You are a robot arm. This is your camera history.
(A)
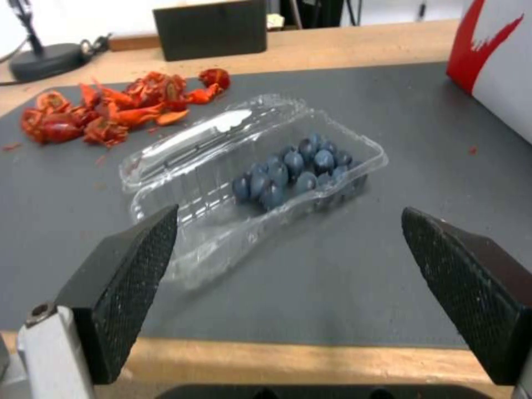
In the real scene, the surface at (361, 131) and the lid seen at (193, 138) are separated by 7.7 inches, point to point.
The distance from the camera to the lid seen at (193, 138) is 11.1 inches.
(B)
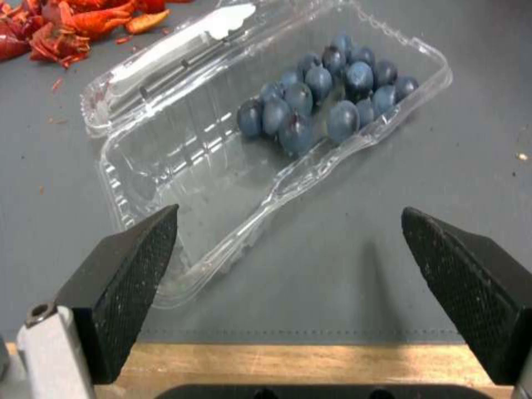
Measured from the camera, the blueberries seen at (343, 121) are 6.4 inches away.
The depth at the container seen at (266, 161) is 7.0 inches.
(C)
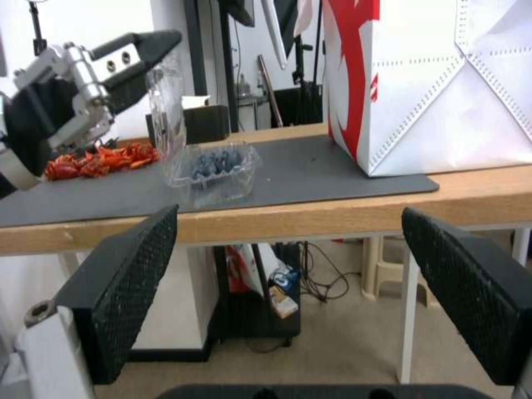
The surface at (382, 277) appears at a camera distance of 57.4 inches.
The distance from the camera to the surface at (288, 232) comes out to 11.2 inches.
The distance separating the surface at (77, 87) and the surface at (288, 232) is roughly 7.8 inches.
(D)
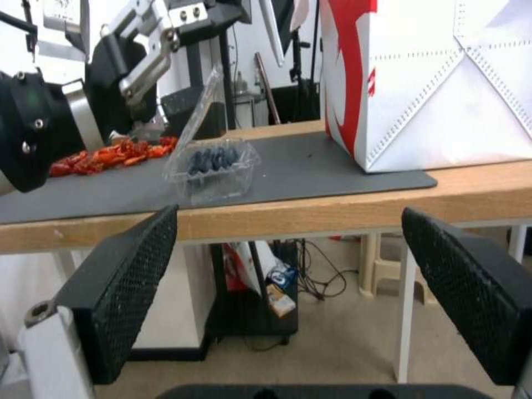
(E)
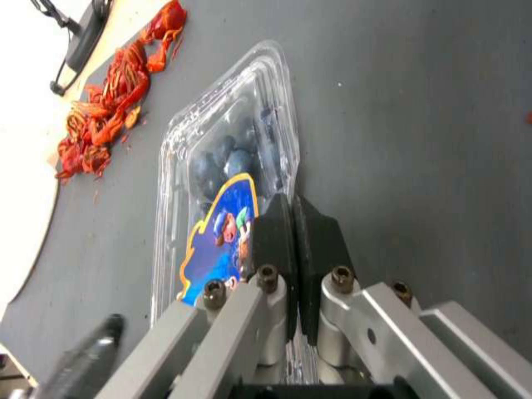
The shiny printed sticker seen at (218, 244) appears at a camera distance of 6.2 inches.
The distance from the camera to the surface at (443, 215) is 4.6 inches.
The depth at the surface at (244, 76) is 8.3 inches.
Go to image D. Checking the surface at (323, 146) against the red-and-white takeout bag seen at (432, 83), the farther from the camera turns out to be the surface at (323, 146).
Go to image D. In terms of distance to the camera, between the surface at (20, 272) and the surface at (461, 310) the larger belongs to the surface at (20, 272).
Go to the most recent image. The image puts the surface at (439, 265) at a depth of 4.4 inches.
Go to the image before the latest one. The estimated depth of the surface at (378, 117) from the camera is 12.0 inches.
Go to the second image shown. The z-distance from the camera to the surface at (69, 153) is 7.7 inches.
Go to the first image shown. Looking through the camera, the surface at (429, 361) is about 6.1 inches away.
